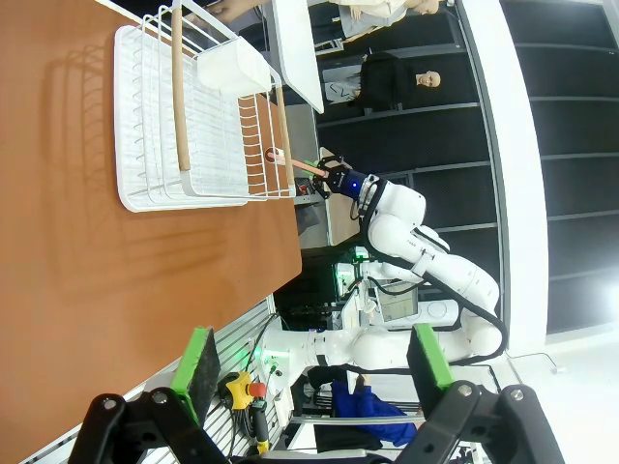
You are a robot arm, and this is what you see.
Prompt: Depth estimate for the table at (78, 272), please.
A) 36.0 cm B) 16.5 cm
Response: A

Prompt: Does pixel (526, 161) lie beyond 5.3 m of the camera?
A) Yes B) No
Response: B

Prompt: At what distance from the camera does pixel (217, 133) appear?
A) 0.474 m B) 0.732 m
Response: B

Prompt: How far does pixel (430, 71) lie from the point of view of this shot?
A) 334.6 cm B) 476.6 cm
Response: A

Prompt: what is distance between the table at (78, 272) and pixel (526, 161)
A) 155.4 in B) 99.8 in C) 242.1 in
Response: A

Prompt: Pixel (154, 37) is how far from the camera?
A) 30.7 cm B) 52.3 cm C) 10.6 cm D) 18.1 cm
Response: B

